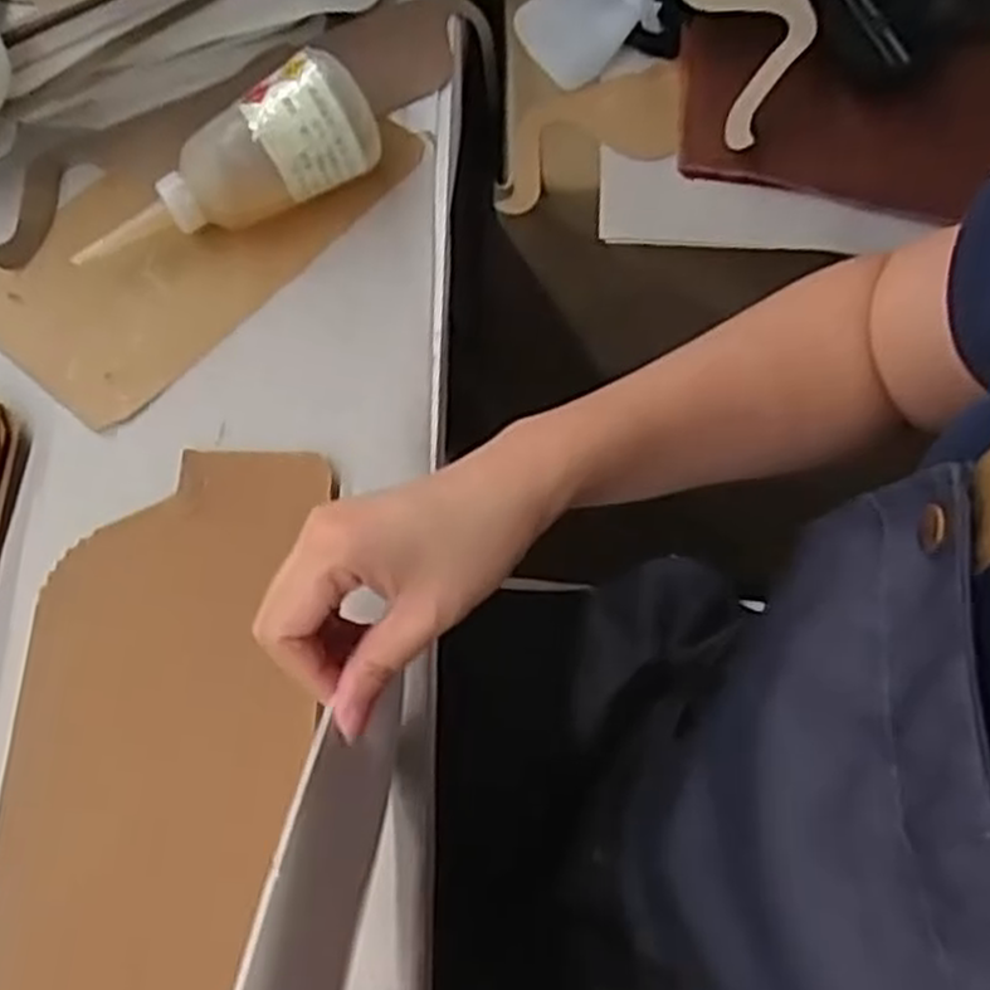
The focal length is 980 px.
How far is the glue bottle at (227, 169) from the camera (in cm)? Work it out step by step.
Edge pixels: (76, 265), (337, 58)
Physical size ≈ 17.9 cm
Size in pixels = √((337 - 76)² + (265 - 58)²) = 333 px
Distance = focal length × physical size / size in pixels = 980 × 17.9 / 333 = 52.7 cm
